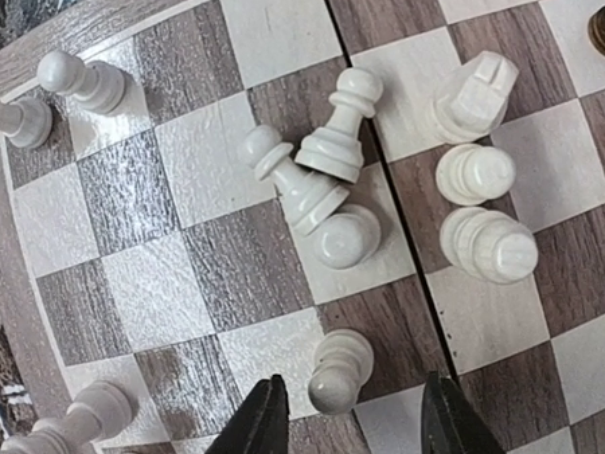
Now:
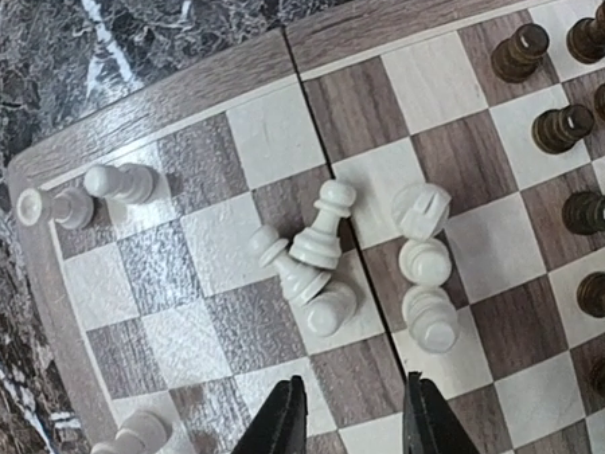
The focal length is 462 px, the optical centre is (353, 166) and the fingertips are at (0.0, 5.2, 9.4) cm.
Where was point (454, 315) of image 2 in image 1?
[528, 230]
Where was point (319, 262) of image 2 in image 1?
[335, 170]
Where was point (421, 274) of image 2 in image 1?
[478, 179]
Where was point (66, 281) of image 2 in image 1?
[16, 215]
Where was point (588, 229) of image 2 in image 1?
out of view
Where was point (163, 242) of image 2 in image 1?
[132, 159]
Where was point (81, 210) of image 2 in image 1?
[35, 121]
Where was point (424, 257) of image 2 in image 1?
[480, 155]
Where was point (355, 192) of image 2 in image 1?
[382, 85]
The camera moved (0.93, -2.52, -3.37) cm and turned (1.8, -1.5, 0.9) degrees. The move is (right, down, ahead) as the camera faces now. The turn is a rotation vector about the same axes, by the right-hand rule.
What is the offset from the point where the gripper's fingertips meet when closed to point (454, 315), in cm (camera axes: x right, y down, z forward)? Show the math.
Same point in image 1: (528, 230)
Lens distortion: small
Without the rotation = (528, 230) rotated by (-1.8, 1.5, -0.9) degrees = (544, 243)
Parallax in x = 544 − 454 = 90 px
Pixels from centre = 544 − 353 = 191 px
Depth = (focal length × move right − pixels from centre × move ahead) / parallax = (462 × 0.93 − 191 × (-3.37)) / 90 = (429.66 − (-643.67)) / 90 = 1073.33 / 90 = 11.9 cm
Right of the camera ≈ 2.7 cm
Down from the camera ≈ 4.1 cm
Offset = (right, down, depth) − fingertips = (2.7, 4.1, 11.9) − (0.0, 5.2, 9.4) = (2.7, -1.1, 2.5) cm
Between the fingers? no
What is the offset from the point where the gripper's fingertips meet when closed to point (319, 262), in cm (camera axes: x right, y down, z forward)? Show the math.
Same point in image 1: (335, 170)
Lens distortion: small
Without the rotation = (335, 170) rotated by (-1.8, 1.5, -0.9) degrees = (347, 185)
Parallax in y = 185 − 262 = -77 px
Pixels from centre = 185 − 166 = 19 px
Depth = (focal length × move down − pixels from centre × move ahead) / parallax = (462 × (-2.52) − 19 × (-3.37)) / (-77) = (-1164.24 − (-64.03)) / (-77) = -1100.21 / (-77) = 14.3 cm
Right of the camera = (x − centre x) × depth / focal length = (319 − 353) × 14.3 / 462 = -1.1 cm
Down from the camera = (y − centre y) × depth / focal length = (262 − 166) × 14.3 / 462 = 3.0 cm
Offset = (right, down, depth) − fingertips = (-1.1, 3.0, 14.3) − (0.0, 5.2, 9.4) = (-1.1, -2.2, 4.9) cm
Between the fingers? no
